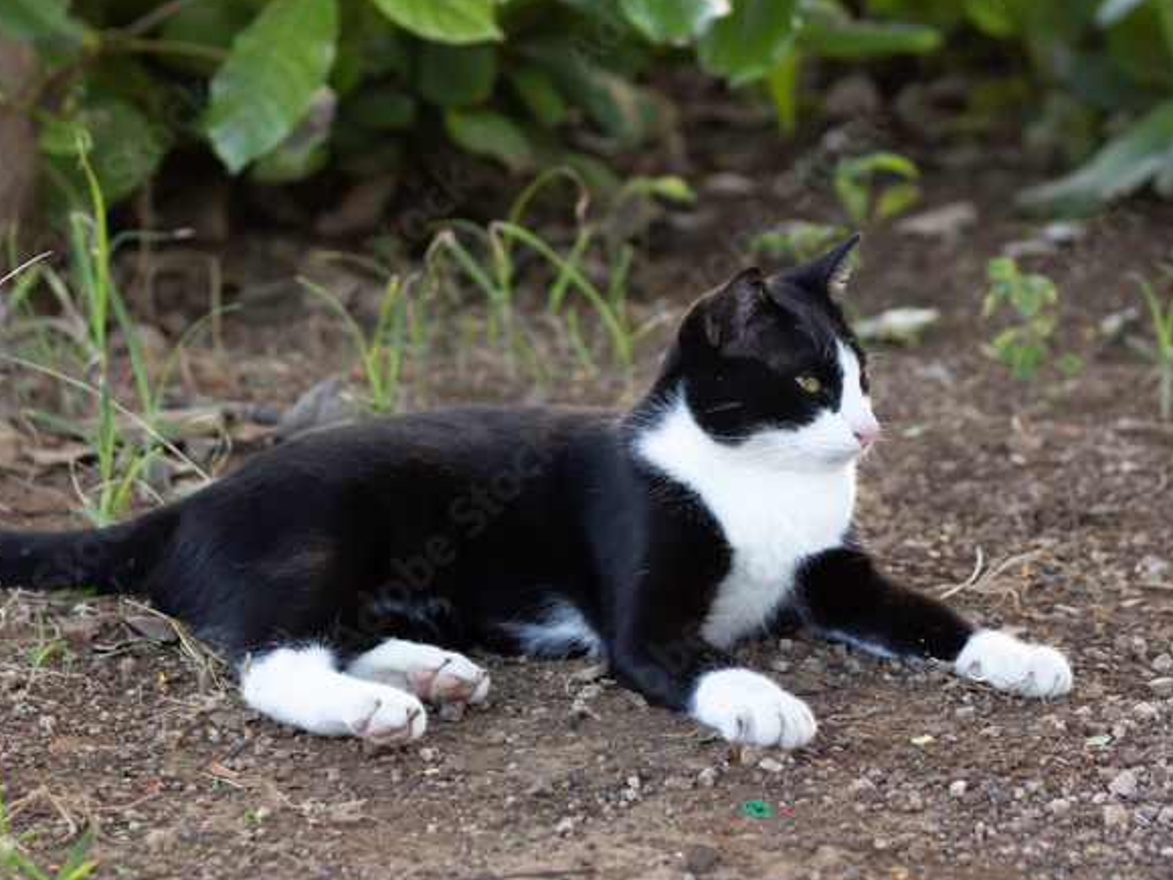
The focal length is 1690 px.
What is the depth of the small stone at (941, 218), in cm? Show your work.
Endpoints: (898, 234), (976, 208)
Actual size ≈ 19.8 cm
Size in the image = √((976 − 898)² + (234 − 208)²) = 82 px
Depth = focal length × actual size / size in the image = 1690 × 19.8 / 82 = 408.1 cm
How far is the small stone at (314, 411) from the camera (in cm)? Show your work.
Endpoints: (277, 431), (361, 411)
Actual size ≈ 15.0 cm
Size in the image = √((361 − 277)² + (431 − 411)²) = 86 px
Depth = focal length × actual size / size in the image = 1690 × 15.0 / 86 = 294.8 cm
